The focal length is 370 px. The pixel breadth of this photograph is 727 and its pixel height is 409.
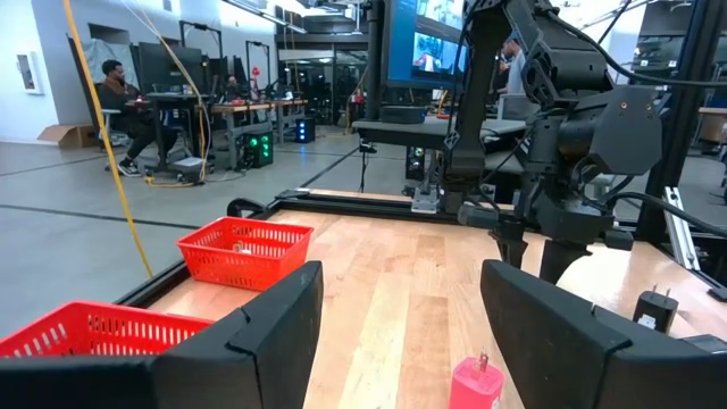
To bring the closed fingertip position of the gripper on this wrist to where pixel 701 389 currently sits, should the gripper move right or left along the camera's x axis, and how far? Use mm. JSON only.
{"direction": "right", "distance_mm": 30}

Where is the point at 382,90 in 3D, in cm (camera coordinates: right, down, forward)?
(5.0, -38.2, 118.3)

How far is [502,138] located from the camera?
123.2 cm

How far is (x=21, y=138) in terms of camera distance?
16.847 feet

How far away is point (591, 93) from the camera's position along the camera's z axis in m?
0.371

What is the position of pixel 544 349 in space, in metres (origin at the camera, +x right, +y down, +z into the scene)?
(0.037, 0.029, 0.075)

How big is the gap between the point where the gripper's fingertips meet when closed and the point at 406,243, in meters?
0.538

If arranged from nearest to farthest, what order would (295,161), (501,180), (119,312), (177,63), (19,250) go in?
(119,312) → (501,180) → (19,250) → (177,63) → (295,161)

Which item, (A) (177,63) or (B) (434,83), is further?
(A) (177,63)

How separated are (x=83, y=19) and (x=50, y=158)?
1.968m

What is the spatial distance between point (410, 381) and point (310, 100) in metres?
5.263

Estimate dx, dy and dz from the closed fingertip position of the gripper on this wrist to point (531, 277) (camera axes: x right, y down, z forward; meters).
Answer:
(0.030, -0.002, -0.020)

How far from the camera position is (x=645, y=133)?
0.306 metres

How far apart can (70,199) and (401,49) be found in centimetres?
375.6

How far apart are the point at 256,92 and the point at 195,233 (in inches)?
187.49

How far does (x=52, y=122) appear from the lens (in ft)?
16.459

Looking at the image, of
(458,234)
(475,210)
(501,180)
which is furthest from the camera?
(501,180)

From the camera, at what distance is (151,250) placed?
2.485m

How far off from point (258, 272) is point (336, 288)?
105 mm

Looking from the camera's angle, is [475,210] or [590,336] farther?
[475,210]

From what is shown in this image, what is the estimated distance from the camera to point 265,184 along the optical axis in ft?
12.954

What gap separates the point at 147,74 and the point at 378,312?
4.213 metres

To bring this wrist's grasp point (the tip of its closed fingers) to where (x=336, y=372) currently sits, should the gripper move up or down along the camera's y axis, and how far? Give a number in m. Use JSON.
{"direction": "down", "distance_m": 0.135}

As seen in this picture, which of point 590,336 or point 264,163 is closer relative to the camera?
point 590,336

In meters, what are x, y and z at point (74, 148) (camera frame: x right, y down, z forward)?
(-4.303, -0.897, 5.363)

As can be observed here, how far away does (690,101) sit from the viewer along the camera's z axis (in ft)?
1.981

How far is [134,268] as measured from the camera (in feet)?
7.341
